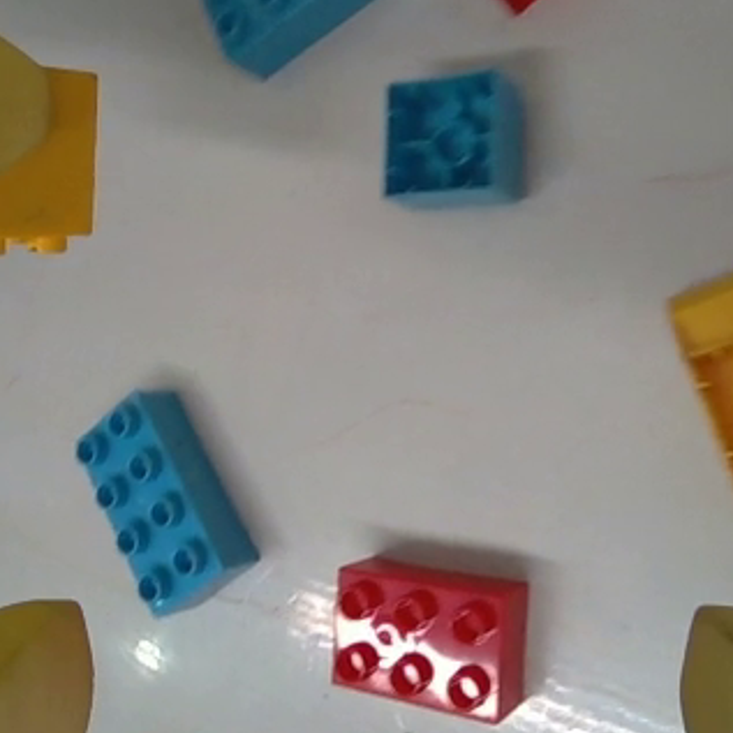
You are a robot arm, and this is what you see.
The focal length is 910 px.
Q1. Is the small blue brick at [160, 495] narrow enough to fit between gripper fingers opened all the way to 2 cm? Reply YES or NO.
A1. NO

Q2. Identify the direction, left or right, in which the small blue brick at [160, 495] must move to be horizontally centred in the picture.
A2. Right

